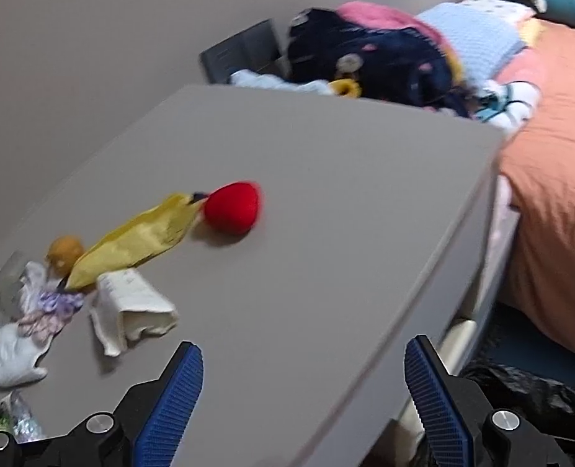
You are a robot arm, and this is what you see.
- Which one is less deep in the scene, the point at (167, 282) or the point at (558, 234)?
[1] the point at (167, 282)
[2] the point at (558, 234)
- 1
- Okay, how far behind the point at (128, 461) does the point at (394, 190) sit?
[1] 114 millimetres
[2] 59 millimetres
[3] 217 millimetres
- 3
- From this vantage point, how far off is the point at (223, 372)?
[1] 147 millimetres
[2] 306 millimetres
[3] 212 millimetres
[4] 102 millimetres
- 3
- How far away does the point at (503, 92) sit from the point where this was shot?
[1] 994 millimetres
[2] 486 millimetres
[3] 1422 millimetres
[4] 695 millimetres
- 4
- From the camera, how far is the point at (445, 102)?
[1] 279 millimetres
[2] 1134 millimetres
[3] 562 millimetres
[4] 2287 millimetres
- 3
